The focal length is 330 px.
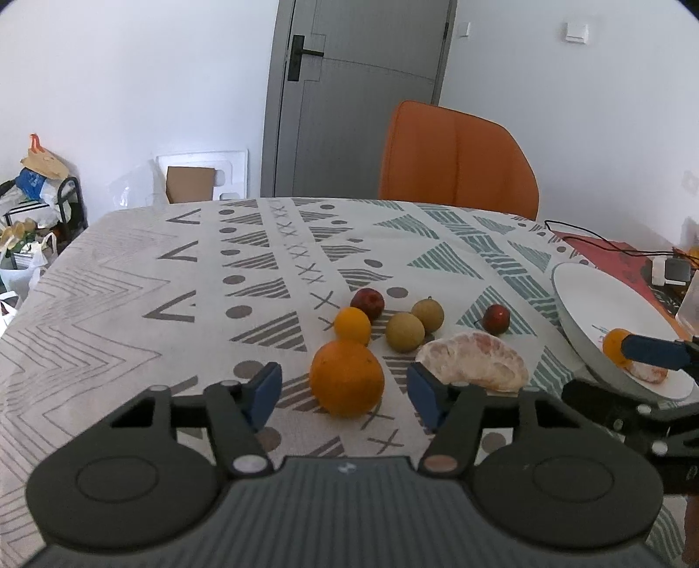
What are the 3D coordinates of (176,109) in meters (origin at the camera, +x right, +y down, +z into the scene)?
(-0.783, -0.836, 1.169)

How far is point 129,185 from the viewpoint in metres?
1.146

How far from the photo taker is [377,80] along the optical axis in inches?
52.98

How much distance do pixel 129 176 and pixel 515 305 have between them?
150.4cm

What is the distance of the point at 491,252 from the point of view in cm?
36.1

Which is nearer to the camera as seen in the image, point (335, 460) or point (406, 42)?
point (335, 460)

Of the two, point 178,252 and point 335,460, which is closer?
point 335,460

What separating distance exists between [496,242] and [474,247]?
0.056m

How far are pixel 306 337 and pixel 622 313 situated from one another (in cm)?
35.9

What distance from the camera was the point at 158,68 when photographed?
102.0cm

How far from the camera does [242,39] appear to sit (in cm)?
106.9

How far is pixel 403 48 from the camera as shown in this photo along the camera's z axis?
1.269m

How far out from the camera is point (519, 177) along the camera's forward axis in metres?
0.725

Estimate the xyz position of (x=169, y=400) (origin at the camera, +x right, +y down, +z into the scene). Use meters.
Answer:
(-0.052, 0.032, 0.081)

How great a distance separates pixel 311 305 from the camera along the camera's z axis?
0.232 metres

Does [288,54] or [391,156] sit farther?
[288,54]

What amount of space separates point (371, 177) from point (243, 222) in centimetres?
142.6
